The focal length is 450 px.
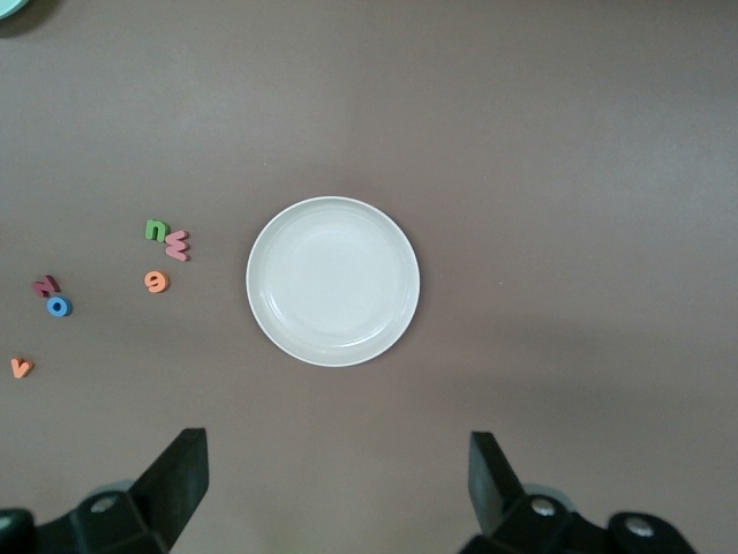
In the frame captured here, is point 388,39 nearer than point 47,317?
Yes

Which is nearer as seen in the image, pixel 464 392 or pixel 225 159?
pixel 225 159

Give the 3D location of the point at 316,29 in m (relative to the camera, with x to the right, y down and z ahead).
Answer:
(-0.061, -0.274, 0.486)

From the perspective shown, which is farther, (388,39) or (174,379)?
(174,379)

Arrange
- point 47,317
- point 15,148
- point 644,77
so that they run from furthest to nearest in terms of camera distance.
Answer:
point 47,317, point 15,148, point 644,77

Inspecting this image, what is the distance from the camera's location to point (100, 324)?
560mm

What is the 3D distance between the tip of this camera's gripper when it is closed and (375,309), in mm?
371

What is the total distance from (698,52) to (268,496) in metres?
0.734

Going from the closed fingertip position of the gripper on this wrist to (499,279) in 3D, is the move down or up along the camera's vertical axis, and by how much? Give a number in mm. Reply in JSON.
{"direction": "up", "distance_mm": 59}

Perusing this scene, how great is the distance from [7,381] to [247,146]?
447 millimetres

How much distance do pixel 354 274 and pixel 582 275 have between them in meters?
0.268

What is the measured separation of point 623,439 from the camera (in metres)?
0.555

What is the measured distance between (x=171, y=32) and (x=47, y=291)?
1.134 feet

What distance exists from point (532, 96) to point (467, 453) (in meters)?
0.434

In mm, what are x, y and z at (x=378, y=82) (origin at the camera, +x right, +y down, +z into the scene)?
(8, -218, 493)

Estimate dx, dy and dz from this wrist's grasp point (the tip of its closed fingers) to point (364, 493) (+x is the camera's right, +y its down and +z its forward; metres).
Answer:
(0.002, 0.223, 0.422)

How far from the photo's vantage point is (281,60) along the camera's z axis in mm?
494

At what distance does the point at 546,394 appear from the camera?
21.64 inches

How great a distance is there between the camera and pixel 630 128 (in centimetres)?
49.1

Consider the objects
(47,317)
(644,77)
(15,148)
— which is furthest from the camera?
(47,317)

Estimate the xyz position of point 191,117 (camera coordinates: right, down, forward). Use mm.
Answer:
(-207, -185, 509)

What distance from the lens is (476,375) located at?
1.802 ft

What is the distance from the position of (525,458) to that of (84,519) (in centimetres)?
56.2

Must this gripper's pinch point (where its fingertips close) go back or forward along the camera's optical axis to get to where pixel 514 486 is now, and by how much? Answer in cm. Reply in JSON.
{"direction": "back", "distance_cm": 4.9}

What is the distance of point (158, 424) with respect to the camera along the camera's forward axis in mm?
583

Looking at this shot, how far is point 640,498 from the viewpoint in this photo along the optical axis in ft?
1.862

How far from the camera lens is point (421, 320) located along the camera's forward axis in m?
0.540
